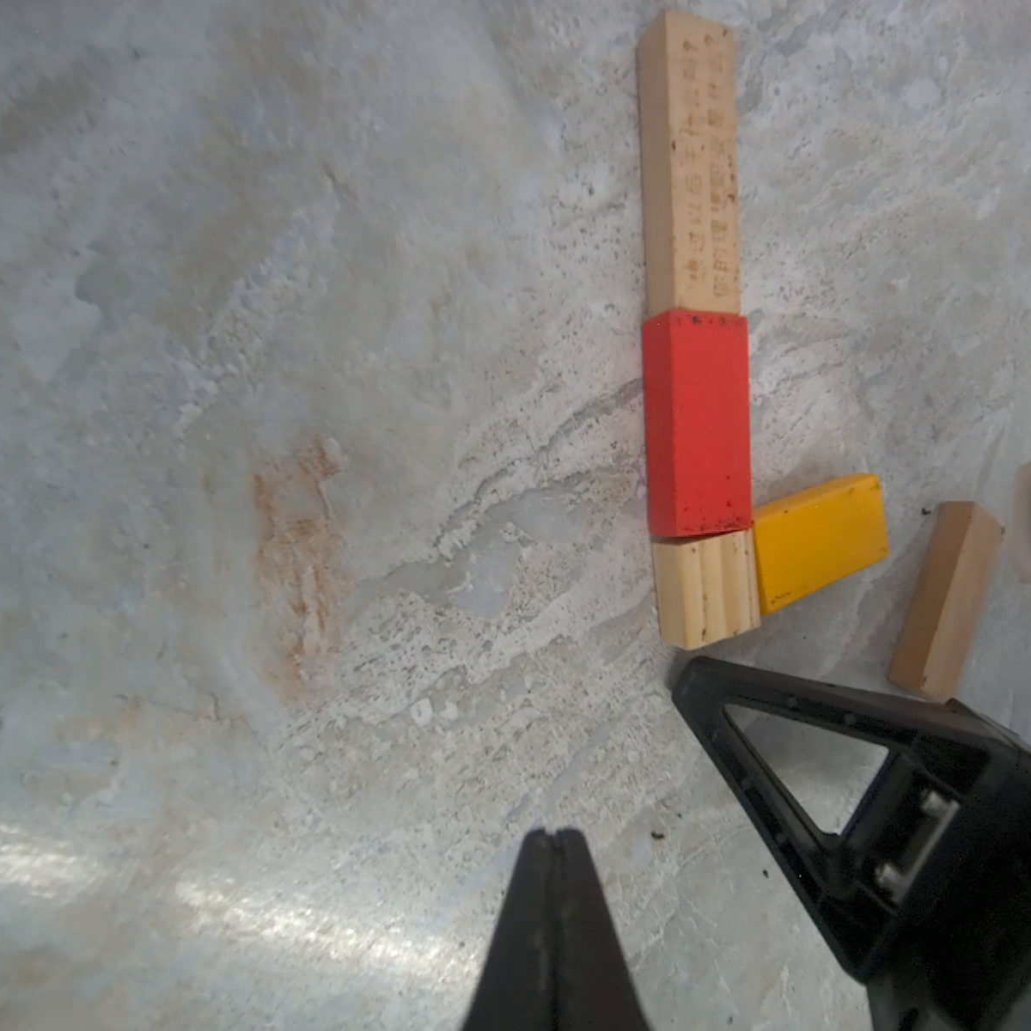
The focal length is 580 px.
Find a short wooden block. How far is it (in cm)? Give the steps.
Position in the image: (702, 570)
Opposite edges: (701, 538), (713, 641)
Size in pixels = √((713 - 701)² + (641 - 538)²) = 104 px
Physical size ≈ 3.0 cm
Distance = focal length · physical size / size in pixels = 580 · 3.0 / 104 = 16.7 cm
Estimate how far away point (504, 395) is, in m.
0.156
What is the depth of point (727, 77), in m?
0.165
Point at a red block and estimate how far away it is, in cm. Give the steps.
Position in the image: (697, 345)
Opposite edges: (646, 424), (749, 421)
Size in pixels = √((749 - 646)² + (424 - 421)²) = 103 px
Physical size ≈ 3.2 cm
Distance = focal length · physical size / size in pixels = 580 · 3.2 / 103 = 18.0 cm
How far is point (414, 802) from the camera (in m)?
0.151
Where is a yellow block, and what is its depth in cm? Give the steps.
Position in the image: (822, 531)
Opposite edges: (799, 492), (833, 581)
Size in pixels = √((833 - 799)² + (581 - 492)²) = 95 px
Physical size ≈ 3.2 cm
Distance = focal length · physical size / size in pixels = 580 · 3.2 / 95 = 19.5 cm
